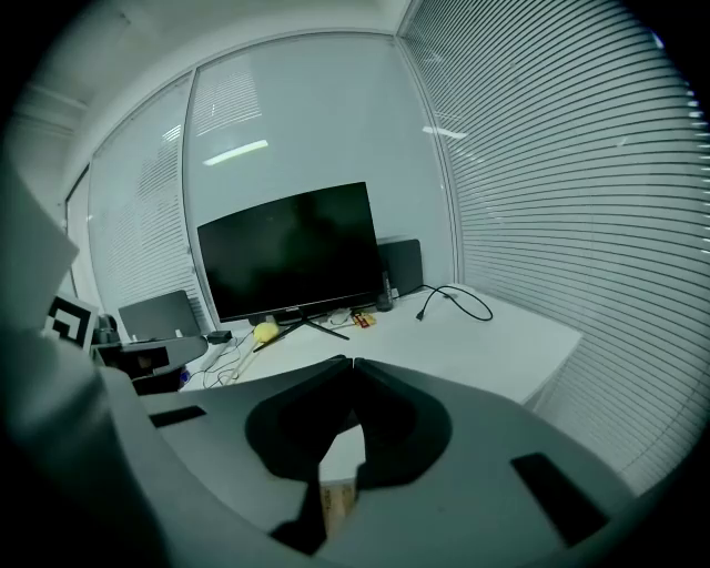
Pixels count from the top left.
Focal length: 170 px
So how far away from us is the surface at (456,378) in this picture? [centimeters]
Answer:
Roughly 28.1 centimeters from the viewpoint.
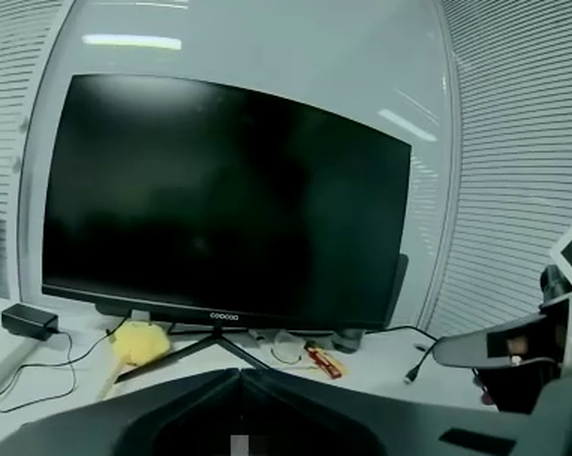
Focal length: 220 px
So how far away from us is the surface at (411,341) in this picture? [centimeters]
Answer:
Roughly 59.9 centimeters from the viewpoint.
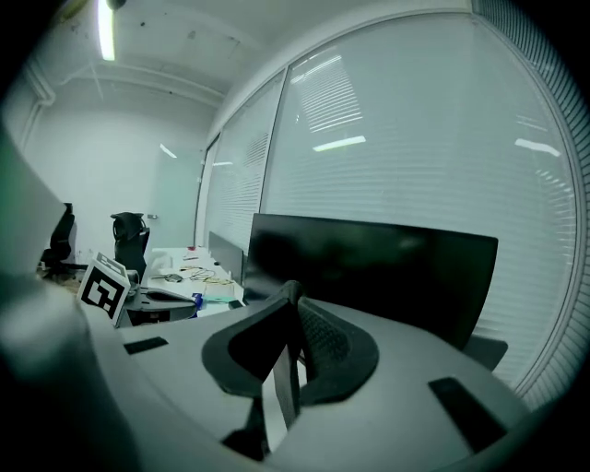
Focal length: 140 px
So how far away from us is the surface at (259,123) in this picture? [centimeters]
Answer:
Roughly 83.4 centimeters from the viewpoint.
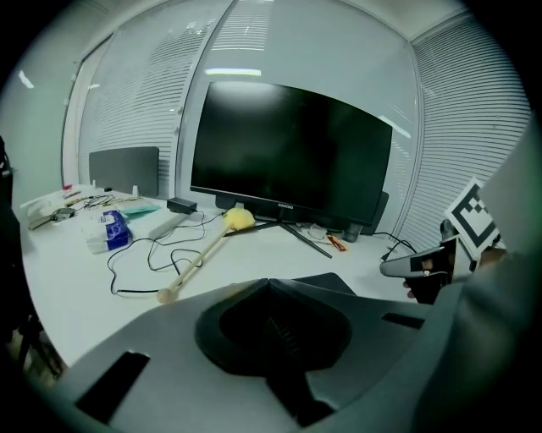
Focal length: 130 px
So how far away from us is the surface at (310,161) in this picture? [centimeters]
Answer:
Roughly 32.3 centimeters from the viewpoint.
